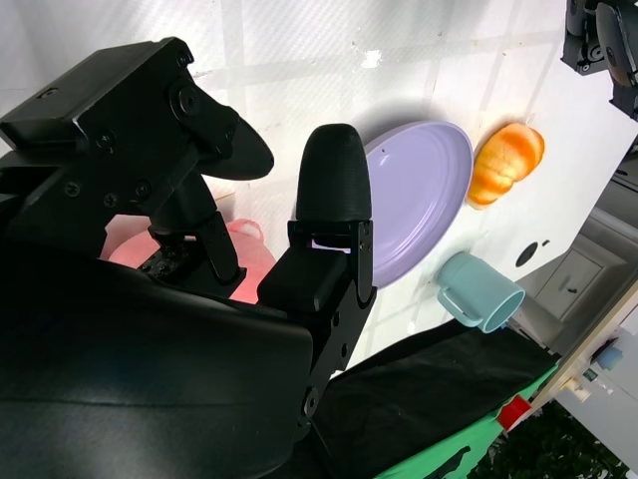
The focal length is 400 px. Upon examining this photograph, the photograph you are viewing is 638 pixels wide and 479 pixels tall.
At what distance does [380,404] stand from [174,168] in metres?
0.94

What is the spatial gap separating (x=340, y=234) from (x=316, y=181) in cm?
1.9

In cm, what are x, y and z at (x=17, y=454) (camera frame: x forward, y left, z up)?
(4.8, 3.7, -2.6)

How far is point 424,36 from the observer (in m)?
0.31

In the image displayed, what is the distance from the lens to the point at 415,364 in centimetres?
99.1

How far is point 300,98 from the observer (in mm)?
289

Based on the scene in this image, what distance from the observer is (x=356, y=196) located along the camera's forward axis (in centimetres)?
12.7

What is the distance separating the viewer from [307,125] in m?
0.30

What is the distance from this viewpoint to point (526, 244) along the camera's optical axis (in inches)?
27.09

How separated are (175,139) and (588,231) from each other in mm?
2561

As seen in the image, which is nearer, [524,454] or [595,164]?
[595,164]

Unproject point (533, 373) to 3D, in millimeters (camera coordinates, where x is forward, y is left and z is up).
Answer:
(1050, -571, -353)

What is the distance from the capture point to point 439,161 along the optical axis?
1.265 ft

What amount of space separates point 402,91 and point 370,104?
32 mm

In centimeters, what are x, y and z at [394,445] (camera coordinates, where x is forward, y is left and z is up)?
(86.2, -16.0, -44.8)

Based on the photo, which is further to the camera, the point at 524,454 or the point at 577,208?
the point at 524,454

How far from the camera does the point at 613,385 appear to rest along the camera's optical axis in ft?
7.15

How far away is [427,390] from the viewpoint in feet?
3.13

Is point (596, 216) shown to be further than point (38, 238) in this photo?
Yes

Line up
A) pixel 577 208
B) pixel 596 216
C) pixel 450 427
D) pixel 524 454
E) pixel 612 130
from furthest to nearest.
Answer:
1. pixel 524 454
2. pixel 596 216
3. pixel 450 427
4. pixel 577 208
5. pixel 612 130

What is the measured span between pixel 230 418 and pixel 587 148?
2.252 ft

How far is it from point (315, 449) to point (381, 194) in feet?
2.30

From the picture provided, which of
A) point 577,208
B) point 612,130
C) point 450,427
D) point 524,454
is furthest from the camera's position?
point 524,454
